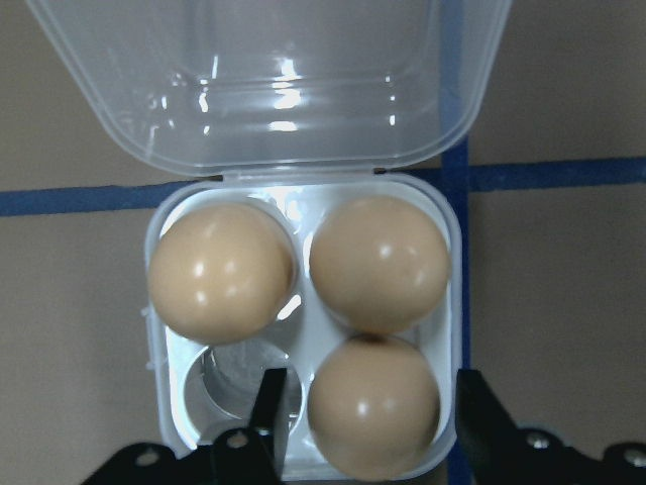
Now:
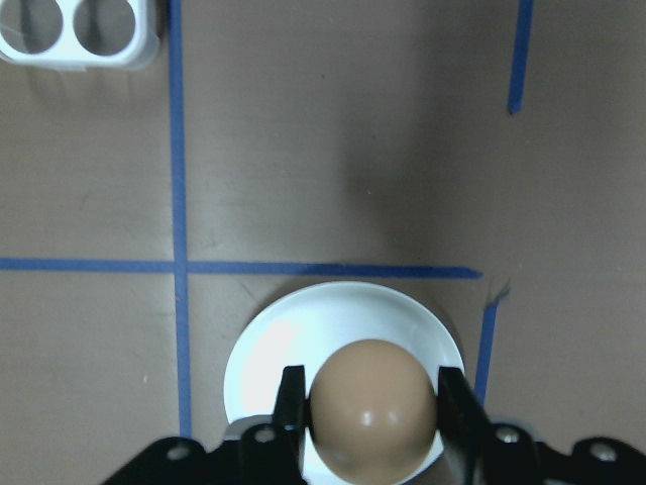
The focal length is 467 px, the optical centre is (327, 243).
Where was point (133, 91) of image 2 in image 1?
out of view
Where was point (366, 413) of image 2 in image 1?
moved
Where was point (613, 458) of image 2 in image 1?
on the gripper
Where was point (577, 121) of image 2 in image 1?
out of view
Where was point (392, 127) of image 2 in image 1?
out of view
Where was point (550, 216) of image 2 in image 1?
out of view
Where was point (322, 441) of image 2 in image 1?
moved
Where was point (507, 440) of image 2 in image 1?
on the gripper
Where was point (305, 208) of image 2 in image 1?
out of view
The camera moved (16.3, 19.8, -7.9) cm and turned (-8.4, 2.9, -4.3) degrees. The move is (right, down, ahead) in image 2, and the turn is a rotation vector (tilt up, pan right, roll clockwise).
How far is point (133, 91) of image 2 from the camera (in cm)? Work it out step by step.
Match in image 1: out of view, so can't triangulate
Estimated depth: about 29.6 cm
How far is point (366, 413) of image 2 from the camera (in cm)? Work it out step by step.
Match in image 1: it moved, so can't triangulate
Estimated depth: about 13.1 cm
